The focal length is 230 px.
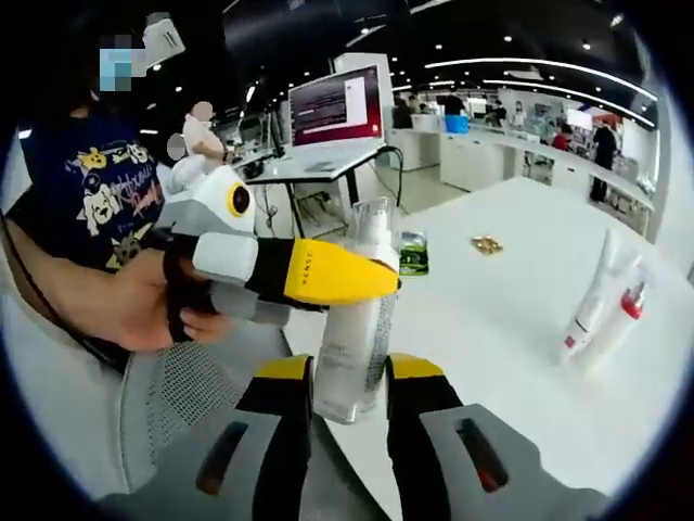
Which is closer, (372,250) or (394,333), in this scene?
(372,250)

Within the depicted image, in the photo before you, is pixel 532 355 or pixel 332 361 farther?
pixel 532 355

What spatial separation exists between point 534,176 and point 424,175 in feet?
6.819

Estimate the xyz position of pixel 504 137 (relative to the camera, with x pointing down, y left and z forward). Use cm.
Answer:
(-176.1, -229.3, 246.3)

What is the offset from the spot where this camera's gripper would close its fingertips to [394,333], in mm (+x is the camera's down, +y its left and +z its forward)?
(54, -53, 181)

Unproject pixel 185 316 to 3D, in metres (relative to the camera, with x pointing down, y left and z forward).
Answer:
(0.044, 0.121, 0.135)

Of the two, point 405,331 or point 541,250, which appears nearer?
point 405,331

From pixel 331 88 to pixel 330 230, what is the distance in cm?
161.3

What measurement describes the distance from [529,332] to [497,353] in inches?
2.86

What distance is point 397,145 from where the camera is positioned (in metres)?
3.461

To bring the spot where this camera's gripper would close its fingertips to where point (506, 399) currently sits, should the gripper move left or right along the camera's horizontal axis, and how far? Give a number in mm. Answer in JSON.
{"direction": "right", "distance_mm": 179}

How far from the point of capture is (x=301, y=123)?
664mm

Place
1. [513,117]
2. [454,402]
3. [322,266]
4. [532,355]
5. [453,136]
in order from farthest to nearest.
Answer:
1. [513,117]
2. [453,136]
3. [532,355]
4. [322,266]
5. [454,402]

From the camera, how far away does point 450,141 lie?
2493 mm

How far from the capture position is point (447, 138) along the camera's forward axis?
251.3 cm

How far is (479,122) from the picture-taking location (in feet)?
12.755

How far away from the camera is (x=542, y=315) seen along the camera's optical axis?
0.265 m

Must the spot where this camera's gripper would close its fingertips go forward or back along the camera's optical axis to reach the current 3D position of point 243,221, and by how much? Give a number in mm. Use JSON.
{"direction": "forward", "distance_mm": 47}

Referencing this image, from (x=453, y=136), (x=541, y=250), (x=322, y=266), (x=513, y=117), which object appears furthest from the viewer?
(x=513, y=117)

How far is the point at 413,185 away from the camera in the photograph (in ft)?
9.989

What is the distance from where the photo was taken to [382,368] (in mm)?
100

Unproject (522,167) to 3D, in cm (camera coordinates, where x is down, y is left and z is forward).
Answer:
(-128.2, -248.9, 242.1)

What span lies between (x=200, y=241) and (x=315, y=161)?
48.1 cm

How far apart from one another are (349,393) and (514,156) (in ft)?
11.225

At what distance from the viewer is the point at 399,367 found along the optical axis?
0.091 m

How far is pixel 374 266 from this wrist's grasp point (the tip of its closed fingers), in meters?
0.059

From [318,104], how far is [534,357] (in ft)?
2.655
